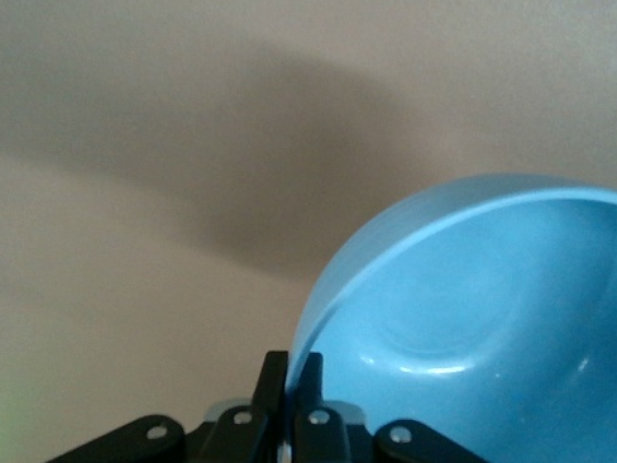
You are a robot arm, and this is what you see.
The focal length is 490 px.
The scene depth at the blue bowl at (522, 335) is 19 cm.
Looking at the spot at pixel (186, 253) and the spot at pixel (283, 70), what sits nearer the lens is the spot at pixel (283, 70).
The spot at pixel (367, 167) is at a depth of 28 cm.
The distance from the camera to the spot at pixel (601, 276) is 17 cm.
From where the picture was taken, the spot at pixel (247, 63) is about 26 cm away.
Along the camera's viewing axis, the spot at pixel (159, 99) is 28 cm out.
